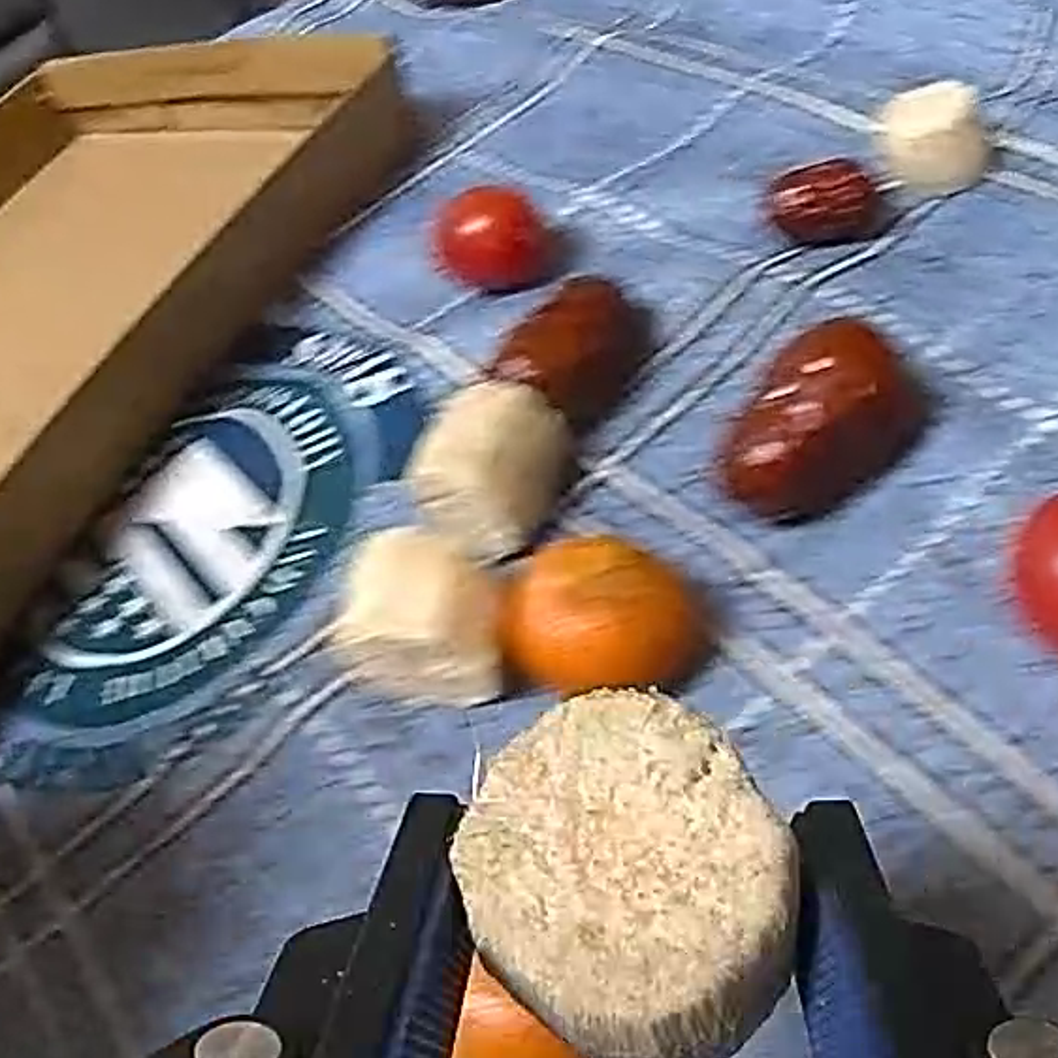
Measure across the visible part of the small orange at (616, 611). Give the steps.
True span ≈ 3.6 cm
Edges: (502, 622), (697, 604)
Apparent span = √((697 − 502)² + (622 − 604)²) = 196 px
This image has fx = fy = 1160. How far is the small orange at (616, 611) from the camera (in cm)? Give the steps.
Distance = focal length × true span ÷ apparent span = 1160 × 3.6 ÷ 196 = 21.3 cm
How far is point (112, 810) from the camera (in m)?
0.231
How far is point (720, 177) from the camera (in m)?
0.324
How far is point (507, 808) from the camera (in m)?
0.107
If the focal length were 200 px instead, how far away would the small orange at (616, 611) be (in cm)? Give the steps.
Distance = focal length × true span ÷ apparent span = 200 × 3.6 ÷ 196 = 3.7 cm
